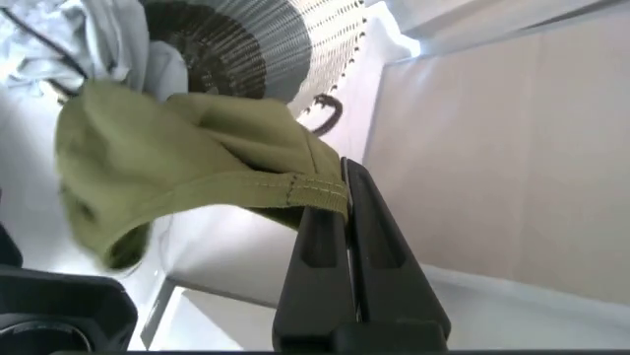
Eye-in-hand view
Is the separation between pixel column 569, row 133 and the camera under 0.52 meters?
no
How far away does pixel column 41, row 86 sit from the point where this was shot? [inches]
12.7
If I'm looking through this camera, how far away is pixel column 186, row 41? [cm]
78.5
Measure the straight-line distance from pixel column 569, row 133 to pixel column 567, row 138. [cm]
1.5
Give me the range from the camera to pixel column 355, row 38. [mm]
600
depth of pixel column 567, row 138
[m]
0.803
